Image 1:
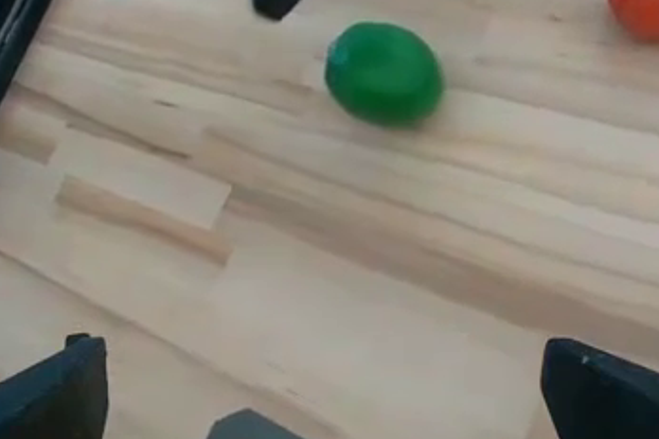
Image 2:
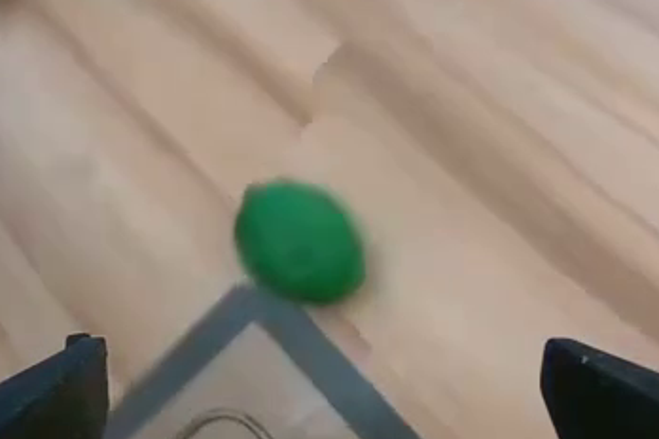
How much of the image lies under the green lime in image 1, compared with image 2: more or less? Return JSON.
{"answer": "more"}
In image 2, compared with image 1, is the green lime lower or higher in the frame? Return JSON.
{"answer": "lower"}
